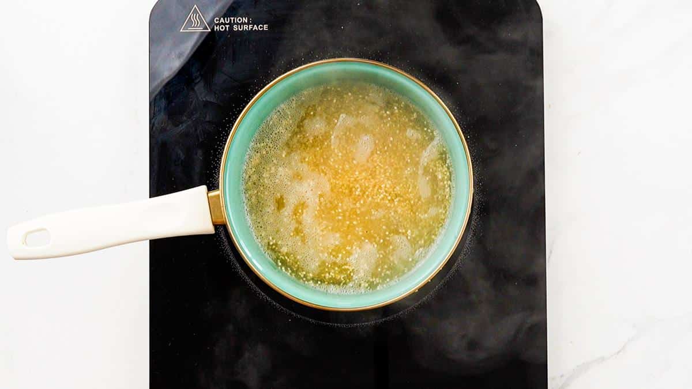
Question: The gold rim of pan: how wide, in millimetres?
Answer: 172 mm

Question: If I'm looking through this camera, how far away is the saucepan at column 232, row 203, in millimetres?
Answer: 587 mm

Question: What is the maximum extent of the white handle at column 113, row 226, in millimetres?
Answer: 134 mm

